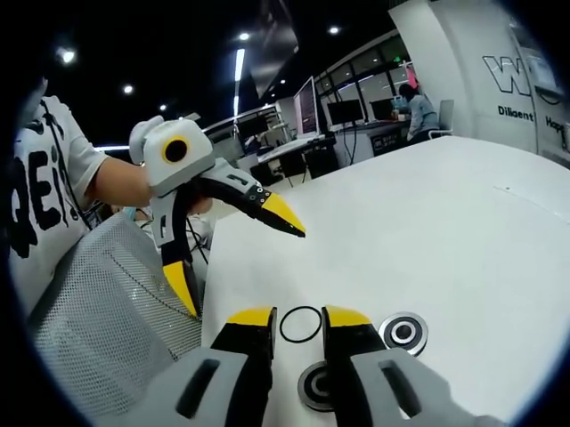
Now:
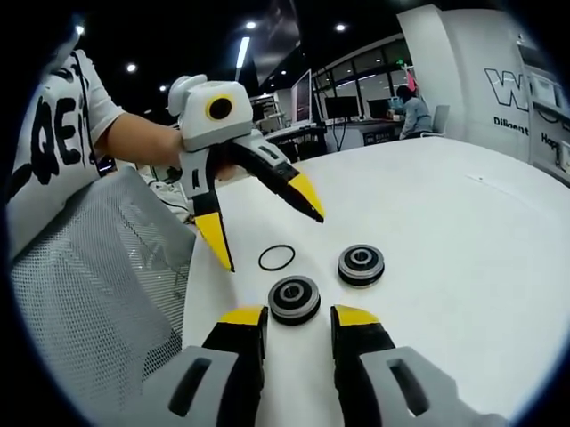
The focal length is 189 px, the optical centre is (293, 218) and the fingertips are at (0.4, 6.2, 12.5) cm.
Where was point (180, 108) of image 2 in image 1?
[140, 157]
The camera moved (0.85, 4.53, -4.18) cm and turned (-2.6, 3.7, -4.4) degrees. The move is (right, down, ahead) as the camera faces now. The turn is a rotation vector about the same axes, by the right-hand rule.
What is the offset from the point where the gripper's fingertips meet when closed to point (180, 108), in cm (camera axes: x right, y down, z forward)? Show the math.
In image 1: (140, 157)
Lens distortion: too large to triangulate
Depth by eye ≈ 13.7 cm
Right of the camera ≈ -11.2 cm
Down from the camera ≈ -10.8 cm
From the fingertips = (right, down, depth) - fingertips = (-11.2, -10.8, 13.7) - (0.4, 6.2, 12.5) = (-11.6, -17.0, 1.2) cm
Between the fingers? no
